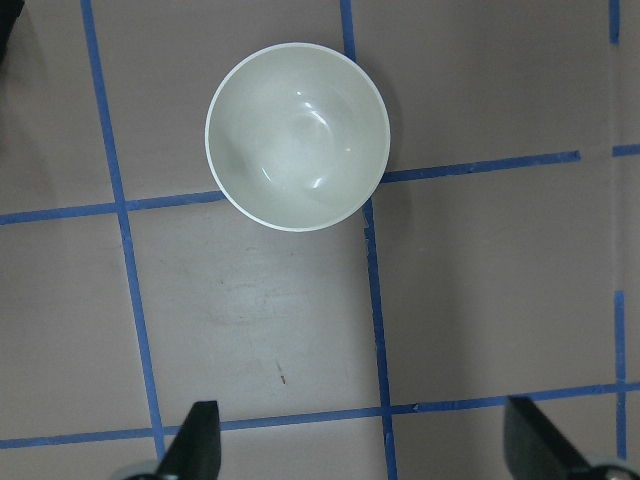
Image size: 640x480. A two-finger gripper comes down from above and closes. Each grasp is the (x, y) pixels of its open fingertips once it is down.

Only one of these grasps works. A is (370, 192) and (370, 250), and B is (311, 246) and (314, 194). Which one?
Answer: B

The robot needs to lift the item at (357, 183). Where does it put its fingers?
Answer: [[336, 167], [410, 166]]

